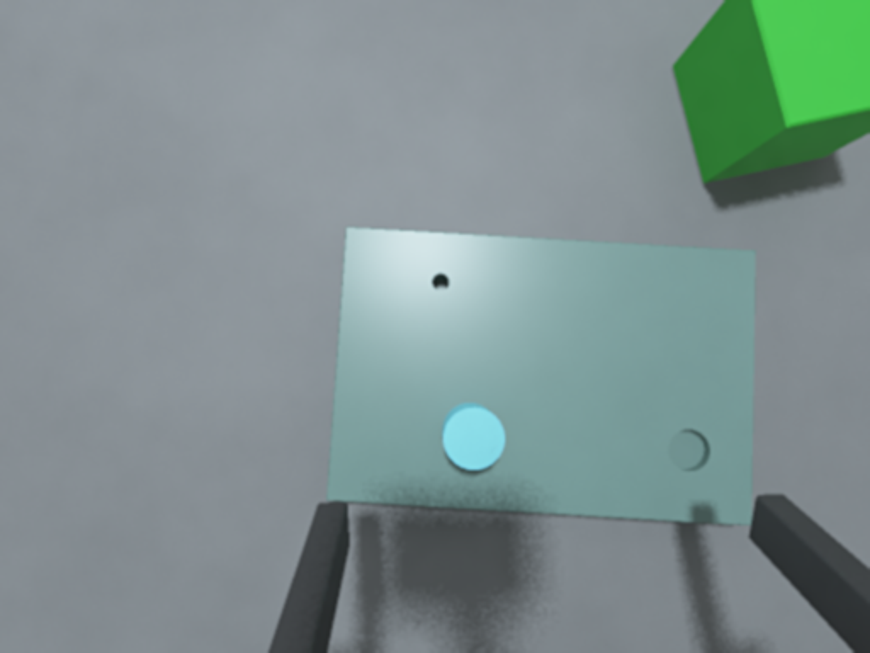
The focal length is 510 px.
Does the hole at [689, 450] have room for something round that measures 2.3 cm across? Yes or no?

no

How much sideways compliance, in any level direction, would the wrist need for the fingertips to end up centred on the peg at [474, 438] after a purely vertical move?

approximately 2.5 cm

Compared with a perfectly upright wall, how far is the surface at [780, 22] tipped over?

approximately 90 degrees

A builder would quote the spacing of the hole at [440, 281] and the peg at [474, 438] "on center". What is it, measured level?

approximately 5.3 cm

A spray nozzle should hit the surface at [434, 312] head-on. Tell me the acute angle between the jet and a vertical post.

approximately 0 degrees

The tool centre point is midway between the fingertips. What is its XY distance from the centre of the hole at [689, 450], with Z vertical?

approximately 5.9 cm

